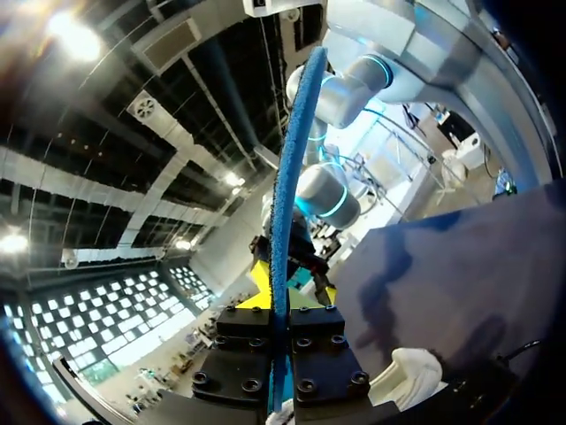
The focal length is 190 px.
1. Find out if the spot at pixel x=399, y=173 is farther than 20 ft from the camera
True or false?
False.
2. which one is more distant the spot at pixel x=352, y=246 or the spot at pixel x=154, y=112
spot at pixel x=154, y=112
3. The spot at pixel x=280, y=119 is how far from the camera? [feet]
20.5
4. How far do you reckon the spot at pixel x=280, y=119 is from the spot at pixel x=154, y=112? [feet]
15.2
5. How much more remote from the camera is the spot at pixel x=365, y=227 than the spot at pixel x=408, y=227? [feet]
8.7
